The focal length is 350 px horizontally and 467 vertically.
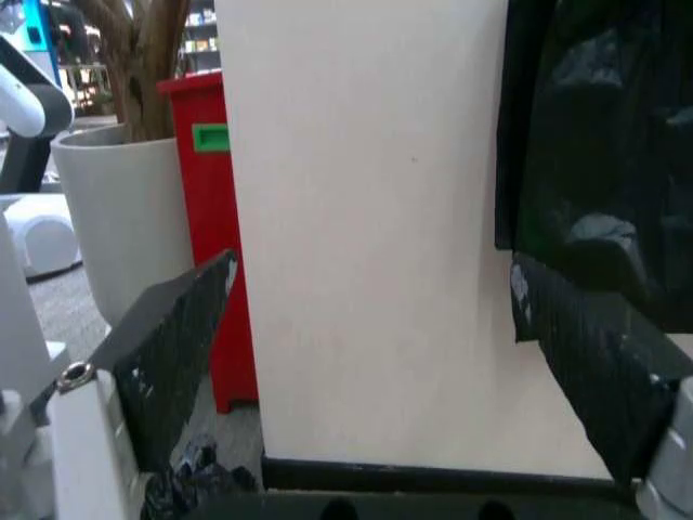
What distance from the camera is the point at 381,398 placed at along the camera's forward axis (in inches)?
24.99

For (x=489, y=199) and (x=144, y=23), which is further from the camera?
(x=144, y=23)

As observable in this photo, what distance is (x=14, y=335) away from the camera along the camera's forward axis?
0.79 metres

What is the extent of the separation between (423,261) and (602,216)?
9.34 inches

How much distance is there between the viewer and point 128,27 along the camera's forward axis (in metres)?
0.81

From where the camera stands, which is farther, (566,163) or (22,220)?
(22,220)

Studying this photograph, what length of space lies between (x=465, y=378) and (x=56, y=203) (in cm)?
172.4

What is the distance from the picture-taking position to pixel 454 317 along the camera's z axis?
1.885ft

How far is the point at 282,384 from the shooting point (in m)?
0.65

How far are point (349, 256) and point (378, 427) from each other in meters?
0.26

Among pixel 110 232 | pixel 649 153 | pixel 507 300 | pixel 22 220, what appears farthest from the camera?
pixel 22 220

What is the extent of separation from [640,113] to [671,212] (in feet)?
0.34

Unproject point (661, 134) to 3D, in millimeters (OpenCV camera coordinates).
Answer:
(379, -115, 417)

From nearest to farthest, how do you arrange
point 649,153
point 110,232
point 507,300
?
point 649,153 < point 507,300 < point 110,232

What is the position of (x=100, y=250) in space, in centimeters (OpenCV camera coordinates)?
(-56.5, -2.0, 79.3)

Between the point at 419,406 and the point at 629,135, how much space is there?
1.415ft

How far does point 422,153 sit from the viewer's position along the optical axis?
503mm

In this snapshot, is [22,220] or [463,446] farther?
[22,220]

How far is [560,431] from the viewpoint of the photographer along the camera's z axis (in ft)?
2.03

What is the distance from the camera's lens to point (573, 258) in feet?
1.53

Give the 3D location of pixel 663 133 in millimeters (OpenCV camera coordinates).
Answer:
(381, -116, 416)

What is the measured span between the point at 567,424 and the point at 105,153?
0.98 metres

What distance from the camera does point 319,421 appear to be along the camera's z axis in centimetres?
66.4
